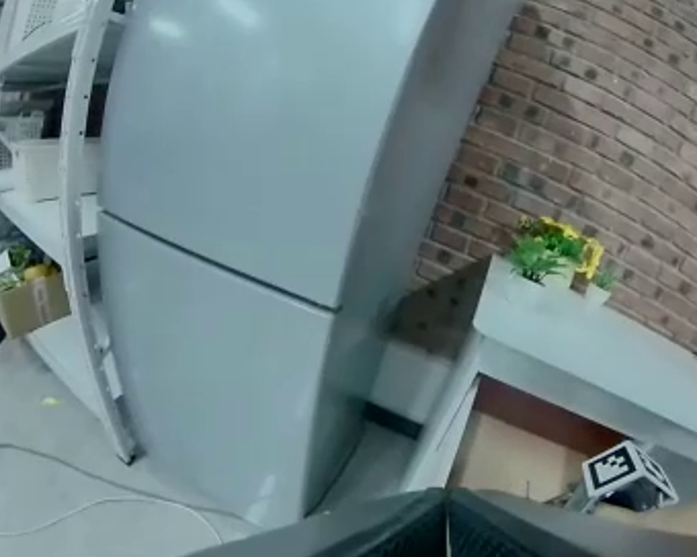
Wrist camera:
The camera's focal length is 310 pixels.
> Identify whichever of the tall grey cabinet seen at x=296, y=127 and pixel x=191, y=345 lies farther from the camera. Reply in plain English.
Pixel x=191, y=345 is the farther one.
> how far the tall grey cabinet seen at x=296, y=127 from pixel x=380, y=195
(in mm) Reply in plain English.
I'd say 118 mm.
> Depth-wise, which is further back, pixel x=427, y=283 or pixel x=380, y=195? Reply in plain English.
I think pixel x=427, y=283.
